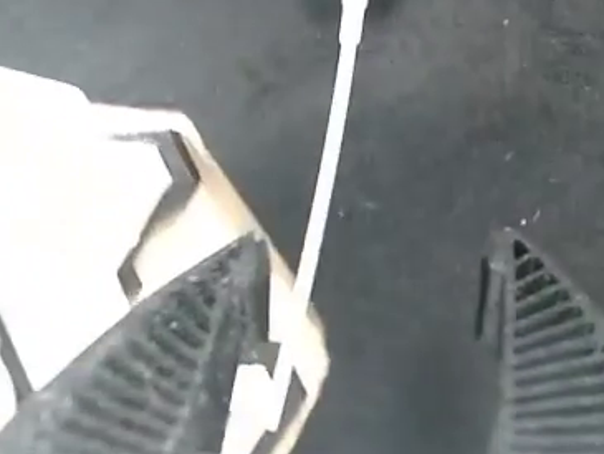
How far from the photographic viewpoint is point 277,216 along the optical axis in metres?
0.16

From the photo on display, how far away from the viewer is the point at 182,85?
16.4 cm

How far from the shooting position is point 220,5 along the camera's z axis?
0.16m

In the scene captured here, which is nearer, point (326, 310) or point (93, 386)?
point (93, 386)

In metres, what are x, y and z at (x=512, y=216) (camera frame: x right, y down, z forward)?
(0.044, -0.002, 0.153)

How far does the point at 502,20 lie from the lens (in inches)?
5.88

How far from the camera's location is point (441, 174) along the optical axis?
0.15 meters

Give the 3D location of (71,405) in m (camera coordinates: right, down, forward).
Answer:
(-0.028, 0.022, 0.095)

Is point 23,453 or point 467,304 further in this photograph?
point 467,304

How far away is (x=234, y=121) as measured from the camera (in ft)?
0.53

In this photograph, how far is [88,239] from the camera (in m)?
0.14

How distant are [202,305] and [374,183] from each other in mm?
57

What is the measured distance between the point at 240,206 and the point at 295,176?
0.046ft

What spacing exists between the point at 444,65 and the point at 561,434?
0.09 metres

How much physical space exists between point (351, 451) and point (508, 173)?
6.8 cm

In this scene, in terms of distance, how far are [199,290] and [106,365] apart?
0.02 m

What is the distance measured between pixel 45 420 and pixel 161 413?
0.01 m

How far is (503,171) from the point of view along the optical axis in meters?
0.15

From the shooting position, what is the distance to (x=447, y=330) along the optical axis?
158 millimetres

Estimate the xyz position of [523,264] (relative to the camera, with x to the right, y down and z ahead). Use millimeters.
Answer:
(35, 6, 115)

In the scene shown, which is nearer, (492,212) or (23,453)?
(23,453)
